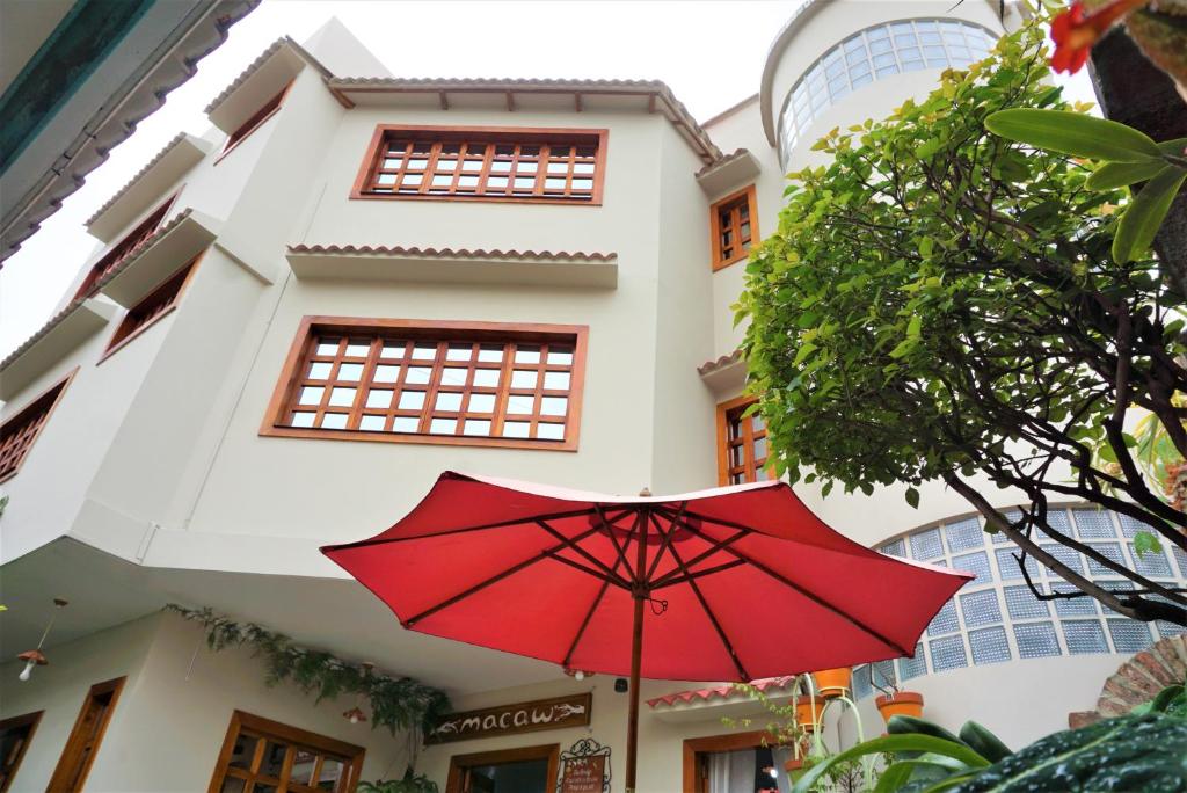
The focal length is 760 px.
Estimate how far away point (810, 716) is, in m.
5.211
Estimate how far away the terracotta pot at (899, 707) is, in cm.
514.8
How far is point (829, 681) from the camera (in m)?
5.125
